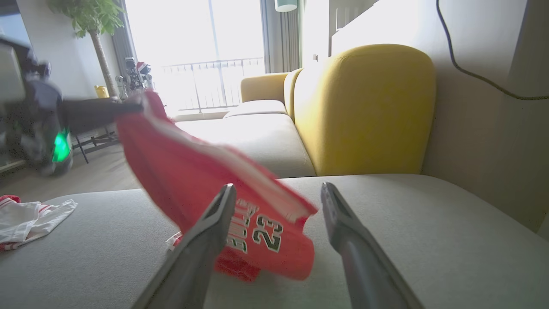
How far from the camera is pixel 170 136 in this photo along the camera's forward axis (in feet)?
0.755

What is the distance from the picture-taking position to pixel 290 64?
3.600 m

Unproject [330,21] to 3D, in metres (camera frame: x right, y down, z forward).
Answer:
(0.434, -1.180, 1.640)

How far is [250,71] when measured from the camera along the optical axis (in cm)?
382.6

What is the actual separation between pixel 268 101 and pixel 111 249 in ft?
8.322

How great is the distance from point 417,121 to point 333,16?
1490mm

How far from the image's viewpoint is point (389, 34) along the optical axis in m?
0.824

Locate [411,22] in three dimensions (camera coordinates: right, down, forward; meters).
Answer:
(0.453, -0.495, 0.680)

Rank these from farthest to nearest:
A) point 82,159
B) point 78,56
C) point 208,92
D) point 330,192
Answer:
1. point 208,92
2. point 78,56
3. point 82,159
4. point 330,192

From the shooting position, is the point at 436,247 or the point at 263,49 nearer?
the point at 436,247

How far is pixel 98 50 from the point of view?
2834 mm

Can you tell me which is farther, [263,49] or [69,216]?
[263,49]

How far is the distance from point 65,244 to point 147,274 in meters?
0.195

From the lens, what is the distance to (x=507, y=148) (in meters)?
0.447

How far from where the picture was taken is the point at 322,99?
64.6 cm

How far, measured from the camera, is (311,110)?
0.824 meters

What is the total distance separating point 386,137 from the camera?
0.608 m

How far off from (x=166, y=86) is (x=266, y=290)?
177.62 inches

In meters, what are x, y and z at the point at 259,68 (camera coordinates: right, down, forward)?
(-0.278, -1.863, 3.805)

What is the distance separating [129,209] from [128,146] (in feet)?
0.875

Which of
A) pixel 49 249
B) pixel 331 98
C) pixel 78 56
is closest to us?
pixel 49 249

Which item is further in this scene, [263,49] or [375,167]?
[263,49]

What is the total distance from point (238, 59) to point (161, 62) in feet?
4.491
